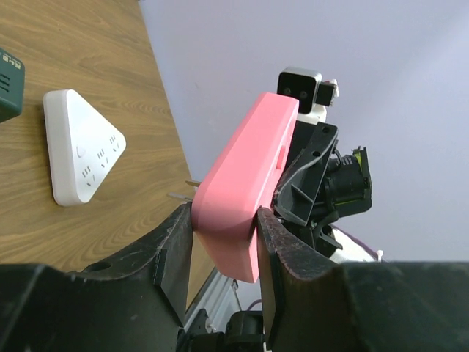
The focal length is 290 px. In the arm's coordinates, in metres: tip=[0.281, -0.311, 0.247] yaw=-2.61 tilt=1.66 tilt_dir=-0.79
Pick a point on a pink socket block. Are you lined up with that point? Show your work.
Pink socket block: pixel (245, 176)
Going straight down, the gripper lands: left of the picture
Error right in the picture ≈ -0.012 m (as if seen from straight overhead; perspective puts the point's pixel right of the landing spot)
Error up in the picture ≈ 0.007 m
Picture right, in the arm's axes = (cos(yaw), sin(yaw)) = (cos(-2.61), sin(-2.61)) = (-0.862, -0.507)
Picture up, in the arm's axes = (-sin(yaw), cos(yaw)) = (0.507, -0.862)
Move = error right × picture right + error up × picture up = -0.012 × (-0.862, -0.507) + 0.007 × (0.507, -0.862) = (0.014, 0.000) m
New position = tip + move = (0.281, -0.311) + (0.014, 0.000) = (0.295, -0.311) m
Distance to move = √(0.014² + 0.000²) = 0.014 m
Lined up (within 0.02 m)? 0.014 < 0.02, so yes
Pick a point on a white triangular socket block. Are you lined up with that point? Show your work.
White triangular socket block: pixel (80, 150)
Going straight down, the gripper lands: left of the picture
Error right in the picture ≈ -0.001 m
Error up in the picture ≈ 0.182 m
Picture right, in the arm's axes = (cos(yaw), sin(yaw)) = (cos(-2.61), sin(-2.61)) = (-0.862, -0.507)
Picture up, in the arm's axes = (-sin(yaw), cos(yaw)) = (0.507, -0.862)
Move = error right × picture right + error up × picture up = -0.001 × (-0.862, -0.507) + 0.182 × (0.507, -0.862) = (0.093, -0.156) m
New position = tip + move = (0.281, -0.311) + (0.093, -0.156) = (0.374, -0.467) m
Distance to move = √(0.093² + (-0.156)²) = 0.182 m
Lined up (within 0.02 m)? 0.182 ≥ 0.02, so no
